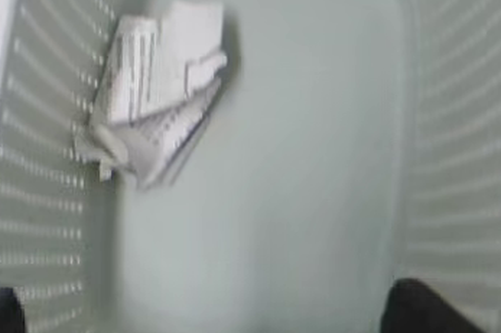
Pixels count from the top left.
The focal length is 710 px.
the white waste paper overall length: 2.8 inches.
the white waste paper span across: 1.7 inches.
